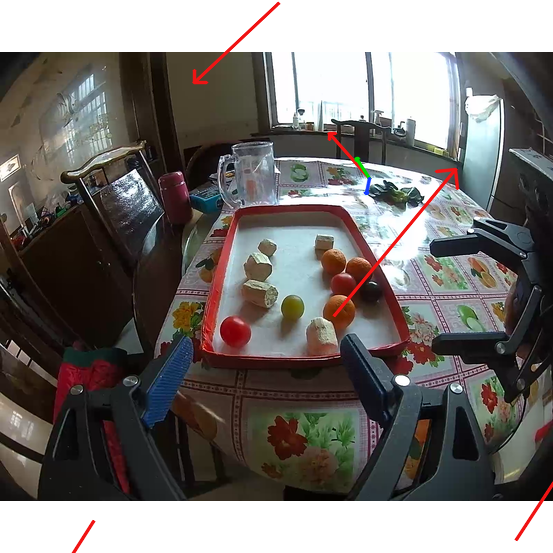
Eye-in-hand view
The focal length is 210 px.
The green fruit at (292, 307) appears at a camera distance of 21.9 centimetres.
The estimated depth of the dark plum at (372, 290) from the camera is 23.0 centimetres.
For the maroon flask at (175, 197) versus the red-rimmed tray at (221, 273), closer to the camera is the red-rimmed tray.
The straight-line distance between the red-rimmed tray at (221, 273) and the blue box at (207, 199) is 25.6 centimetres.
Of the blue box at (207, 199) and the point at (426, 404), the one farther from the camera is the blue box at (207, 199).
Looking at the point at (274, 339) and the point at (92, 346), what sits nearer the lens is the point at (274, 339).
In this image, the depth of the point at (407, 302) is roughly 23.3 centimetres.
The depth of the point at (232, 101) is 127.1 centimetres.
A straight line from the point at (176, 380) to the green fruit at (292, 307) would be 15.1 centimetres long.
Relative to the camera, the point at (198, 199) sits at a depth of 45.8 centimetres.
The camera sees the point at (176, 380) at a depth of 8.7 centimetres.
